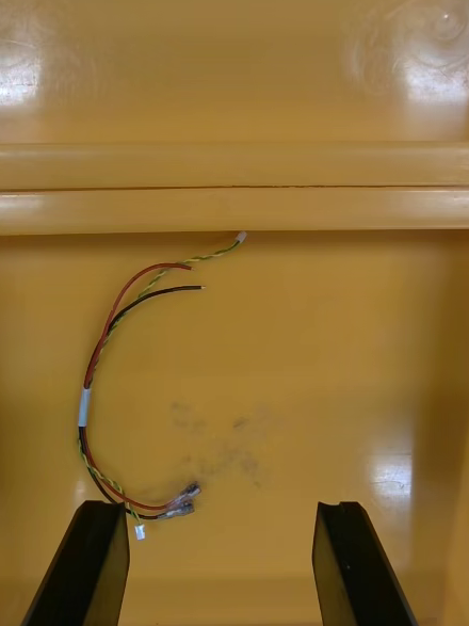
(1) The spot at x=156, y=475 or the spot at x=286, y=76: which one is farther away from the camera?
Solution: spot at x=156, y=475
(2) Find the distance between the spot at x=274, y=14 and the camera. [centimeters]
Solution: 18.9
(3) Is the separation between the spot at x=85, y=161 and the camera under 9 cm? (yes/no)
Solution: no
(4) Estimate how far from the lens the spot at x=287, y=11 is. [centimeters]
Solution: 18.9
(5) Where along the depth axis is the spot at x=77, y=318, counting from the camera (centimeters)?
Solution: 22.2
